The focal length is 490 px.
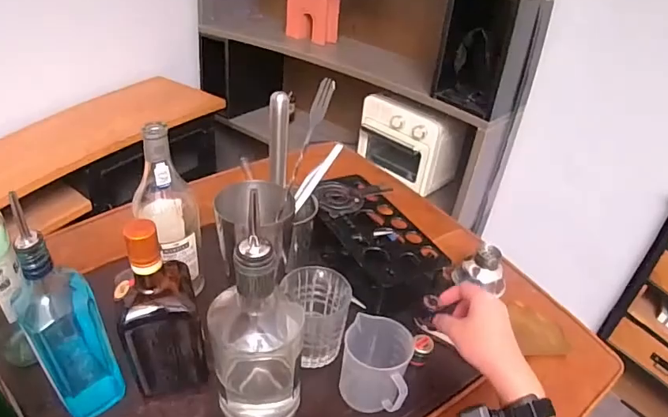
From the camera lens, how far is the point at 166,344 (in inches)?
17.93

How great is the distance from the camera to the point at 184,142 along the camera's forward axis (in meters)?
1.519

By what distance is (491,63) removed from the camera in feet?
3.831

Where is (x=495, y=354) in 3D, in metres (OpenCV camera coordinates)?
(0.172, 0.145, 0.475)

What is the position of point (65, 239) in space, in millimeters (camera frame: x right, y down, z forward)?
(-417, 30, 682)

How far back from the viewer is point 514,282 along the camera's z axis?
2.333ft

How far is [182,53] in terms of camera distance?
1.822m

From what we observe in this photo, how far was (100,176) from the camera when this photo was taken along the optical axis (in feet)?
4.326

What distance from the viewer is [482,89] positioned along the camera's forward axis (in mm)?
1198

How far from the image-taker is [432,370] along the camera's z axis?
1.874 ft

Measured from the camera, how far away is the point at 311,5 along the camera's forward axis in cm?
152.3

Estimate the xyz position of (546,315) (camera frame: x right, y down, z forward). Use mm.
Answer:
(309, 140, 647)
